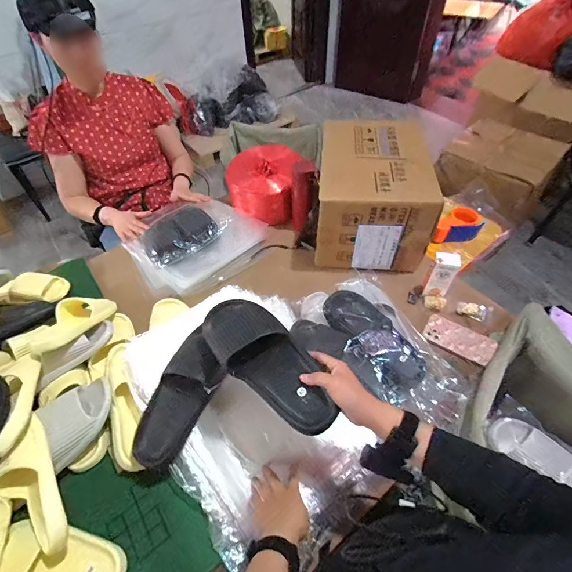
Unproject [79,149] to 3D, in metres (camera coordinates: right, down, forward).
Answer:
(-0.647, -0.428, 1.051)

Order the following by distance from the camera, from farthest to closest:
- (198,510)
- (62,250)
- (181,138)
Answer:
1. (181,138)
2. (62,250)
3. (198,510)

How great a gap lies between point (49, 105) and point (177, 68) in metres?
1.348

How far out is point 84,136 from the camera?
104.1 centimetres

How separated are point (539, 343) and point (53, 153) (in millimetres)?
1411

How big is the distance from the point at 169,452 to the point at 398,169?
2.574ft

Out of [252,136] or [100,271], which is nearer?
[100,271]

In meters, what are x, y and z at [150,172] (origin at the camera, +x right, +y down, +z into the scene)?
(-0.473, -0.396, 1.171)

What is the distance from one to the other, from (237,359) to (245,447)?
0.224 meters

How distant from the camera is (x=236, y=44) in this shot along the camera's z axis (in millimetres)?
2058

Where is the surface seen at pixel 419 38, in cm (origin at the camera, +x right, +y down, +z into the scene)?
(84.9, -157.8, 213.7)

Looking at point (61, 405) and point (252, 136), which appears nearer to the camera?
point (61, 405)

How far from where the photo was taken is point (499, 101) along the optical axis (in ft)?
5.299

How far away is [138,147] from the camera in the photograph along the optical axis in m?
1.121

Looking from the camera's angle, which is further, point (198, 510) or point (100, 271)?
point (100, 271)

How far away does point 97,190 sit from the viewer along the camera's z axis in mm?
1148

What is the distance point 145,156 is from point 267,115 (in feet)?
4.563

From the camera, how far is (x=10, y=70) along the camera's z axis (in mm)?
1708

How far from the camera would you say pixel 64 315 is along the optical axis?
753 millimetres

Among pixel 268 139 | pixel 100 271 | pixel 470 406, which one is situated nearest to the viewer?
pixel 470 406

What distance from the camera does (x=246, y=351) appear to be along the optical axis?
1.710 ft

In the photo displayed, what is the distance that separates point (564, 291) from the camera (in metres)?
1.556

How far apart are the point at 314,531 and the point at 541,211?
184.1 centimetres
